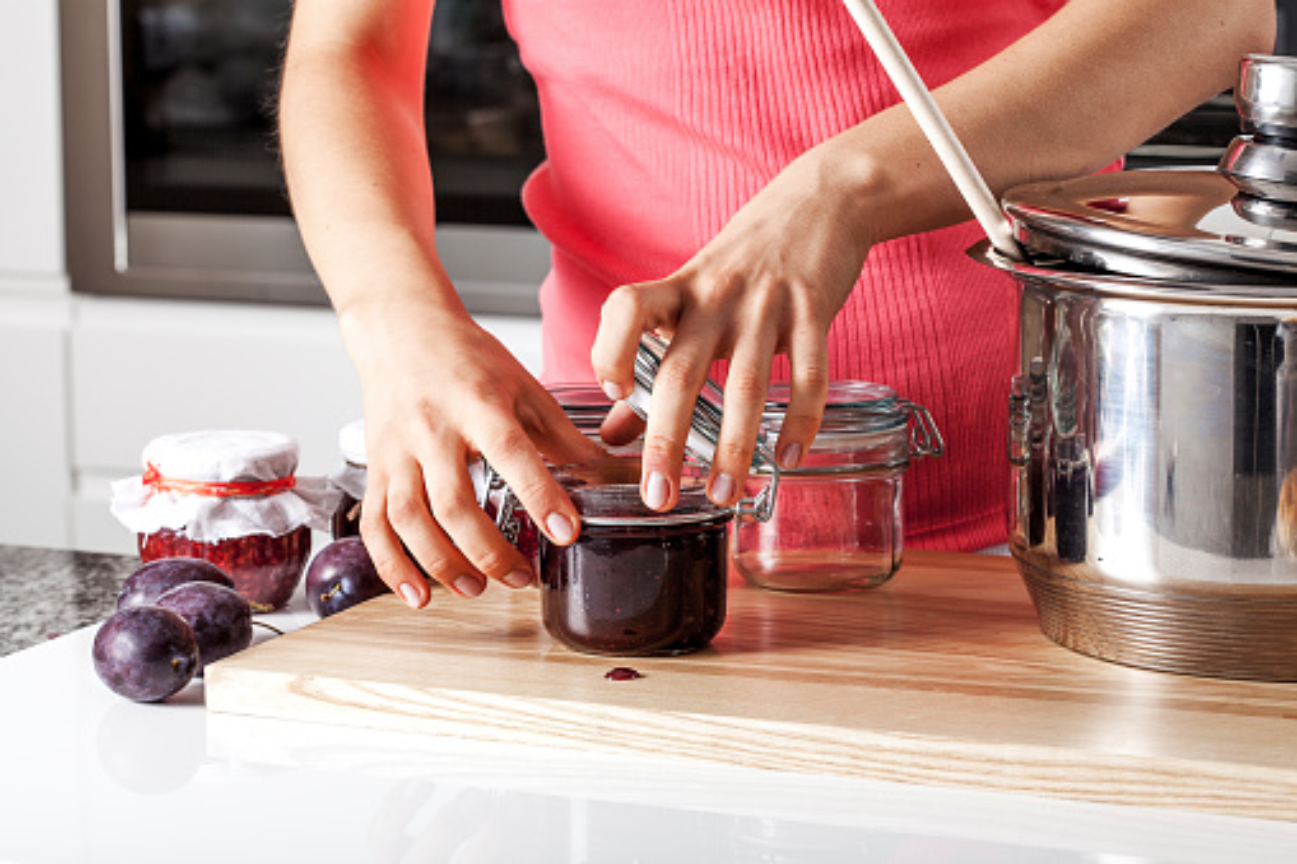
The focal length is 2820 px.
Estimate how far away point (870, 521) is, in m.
1.30
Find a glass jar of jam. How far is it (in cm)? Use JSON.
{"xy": [643, 544], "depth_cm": 117.6}
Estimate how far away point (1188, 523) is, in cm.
112.9
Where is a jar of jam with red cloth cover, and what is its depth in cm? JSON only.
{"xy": [228, 508], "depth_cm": 131.5}
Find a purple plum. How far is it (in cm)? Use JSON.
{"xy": [166, 579], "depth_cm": 124.7}
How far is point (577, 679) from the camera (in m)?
1.17
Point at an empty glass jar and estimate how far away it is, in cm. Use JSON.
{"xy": [839, 495], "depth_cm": 129.7}
